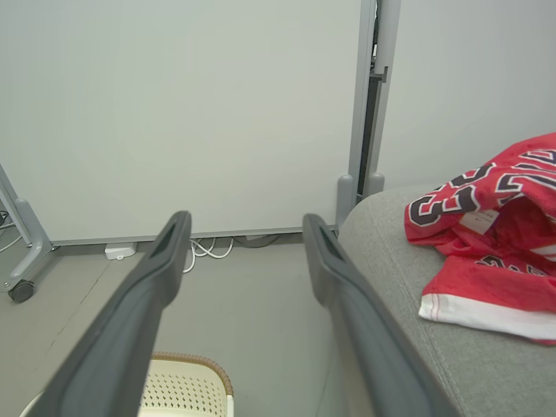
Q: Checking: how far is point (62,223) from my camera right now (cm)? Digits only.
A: 81
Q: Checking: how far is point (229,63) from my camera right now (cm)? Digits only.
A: 61
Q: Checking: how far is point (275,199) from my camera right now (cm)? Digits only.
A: 80
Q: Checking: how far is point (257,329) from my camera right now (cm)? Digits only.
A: 65
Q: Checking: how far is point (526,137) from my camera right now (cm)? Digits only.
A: 73
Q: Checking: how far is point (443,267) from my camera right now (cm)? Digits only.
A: 30
